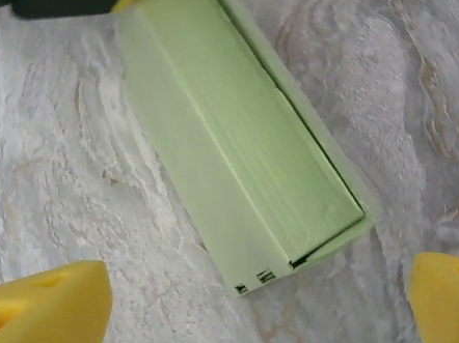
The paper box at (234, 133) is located 7.2 centimetres from the end effector's fingertips.
